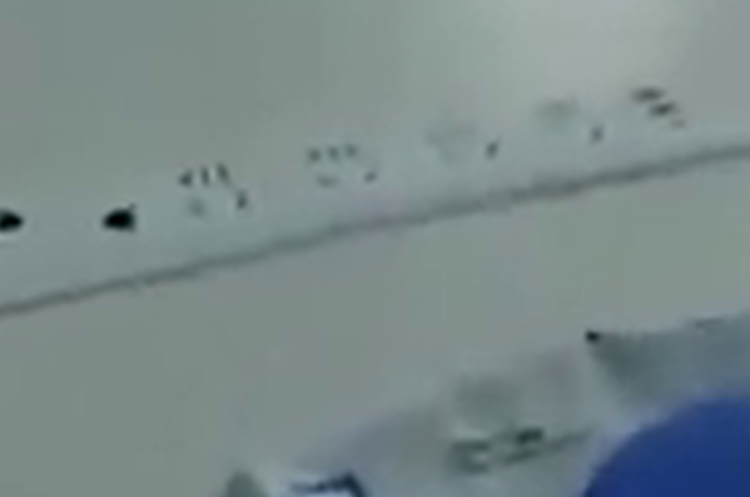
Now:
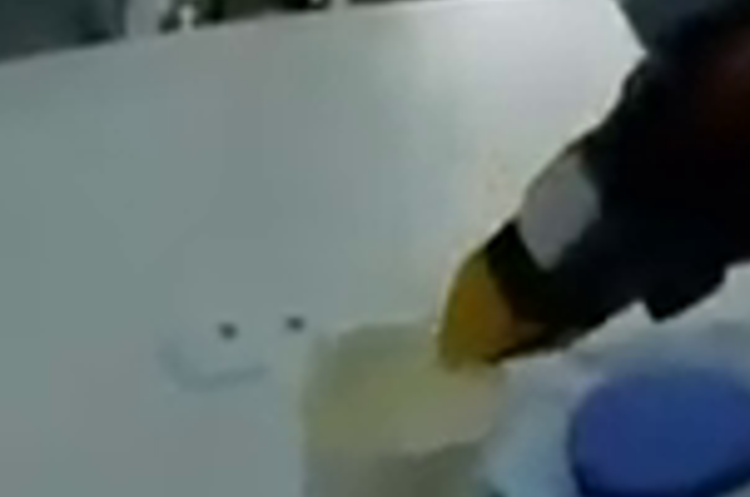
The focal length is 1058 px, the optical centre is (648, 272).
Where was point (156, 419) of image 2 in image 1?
out of view
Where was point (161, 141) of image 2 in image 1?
out of view
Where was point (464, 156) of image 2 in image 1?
out of view
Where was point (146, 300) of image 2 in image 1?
out of view
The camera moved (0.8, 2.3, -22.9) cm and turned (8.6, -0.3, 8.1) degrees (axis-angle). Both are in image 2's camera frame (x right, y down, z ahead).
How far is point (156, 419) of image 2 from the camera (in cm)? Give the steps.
Match in image 1: out of view, so can't triangulate
Depth ≈ 42.0 cm
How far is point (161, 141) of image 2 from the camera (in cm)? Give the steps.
Match in image 1: out of view, so can't triangulate
Depth ≈ 68.0 cm
